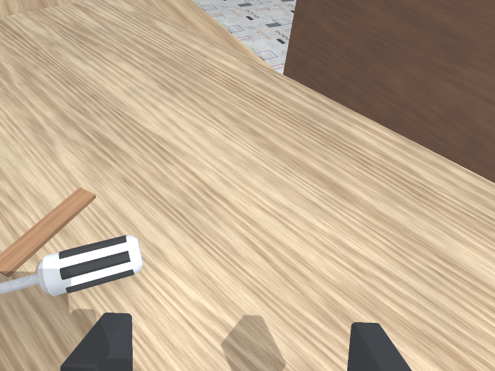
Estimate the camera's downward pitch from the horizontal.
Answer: Approx. 47°.
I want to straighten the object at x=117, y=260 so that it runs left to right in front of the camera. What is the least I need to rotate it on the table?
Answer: Approx. 21°.
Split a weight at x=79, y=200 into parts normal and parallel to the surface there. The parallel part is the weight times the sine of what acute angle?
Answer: Approx. 0°.
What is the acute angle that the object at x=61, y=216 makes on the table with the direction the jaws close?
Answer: Approx. 66°.
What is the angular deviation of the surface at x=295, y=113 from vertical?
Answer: Approx. 90°.
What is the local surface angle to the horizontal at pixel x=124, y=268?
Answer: Approx. 68°.
